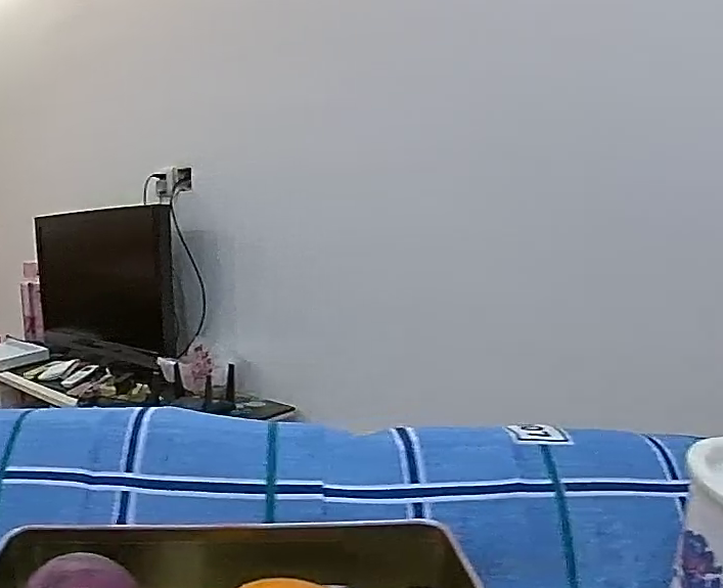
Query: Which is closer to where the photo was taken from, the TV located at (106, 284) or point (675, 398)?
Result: Point (675, 398).
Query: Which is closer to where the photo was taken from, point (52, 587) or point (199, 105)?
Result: Point (52, 587).
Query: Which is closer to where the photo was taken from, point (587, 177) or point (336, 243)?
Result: Point (587, 177).
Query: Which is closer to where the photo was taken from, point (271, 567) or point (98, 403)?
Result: Point (271, 567).
